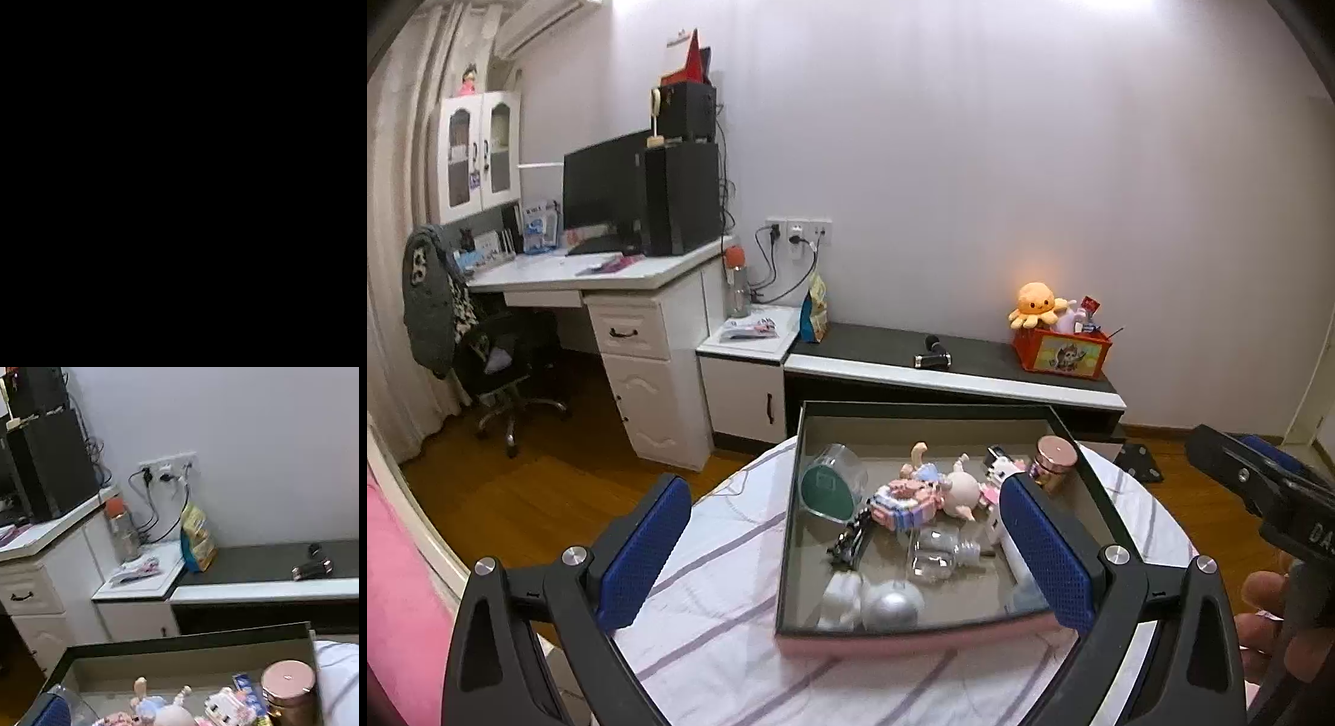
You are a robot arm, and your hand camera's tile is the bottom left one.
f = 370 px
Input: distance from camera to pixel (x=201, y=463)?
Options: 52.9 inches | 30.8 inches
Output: 52.9 inches
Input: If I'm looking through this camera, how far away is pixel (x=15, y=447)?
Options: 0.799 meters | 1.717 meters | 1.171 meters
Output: 1.171 meters
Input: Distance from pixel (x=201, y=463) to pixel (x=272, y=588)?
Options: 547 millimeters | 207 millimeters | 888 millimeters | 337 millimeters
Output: 547 millimeters
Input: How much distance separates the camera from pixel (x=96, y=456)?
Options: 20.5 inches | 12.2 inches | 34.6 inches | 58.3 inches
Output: 58.3 inches
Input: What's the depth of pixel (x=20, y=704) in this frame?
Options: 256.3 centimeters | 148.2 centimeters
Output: 148.2 centimeters
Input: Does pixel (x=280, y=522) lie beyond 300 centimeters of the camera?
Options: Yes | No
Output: No
